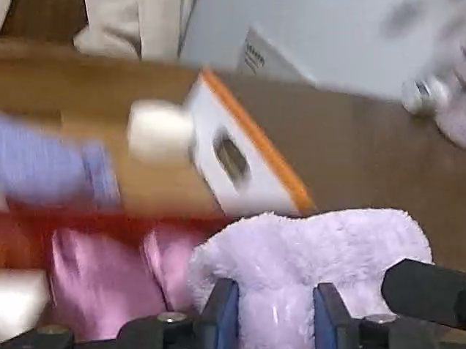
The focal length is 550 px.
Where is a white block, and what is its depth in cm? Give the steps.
Pixel: (160, 128)
Opposite edges: (127, 130), (194, 130)
Span in pixels = 194 - 127 = 67 px
Physical span ~ 6.1 cm
Distance from the camera = focal length * physical span / span in pixels = 550 * 6.1 / 67 = 50.1 cm
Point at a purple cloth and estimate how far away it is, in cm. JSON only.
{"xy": [31, 157], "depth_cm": 34.4}
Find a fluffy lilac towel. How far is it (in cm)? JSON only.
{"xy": [302, 257], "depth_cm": 15.5}
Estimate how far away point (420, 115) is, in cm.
91.0
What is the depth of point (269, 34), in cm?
158.6
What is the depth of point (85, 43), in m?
1.080
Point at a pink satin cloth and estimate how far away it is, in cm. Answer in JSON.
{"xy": [105, 276], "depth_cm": 27.7}
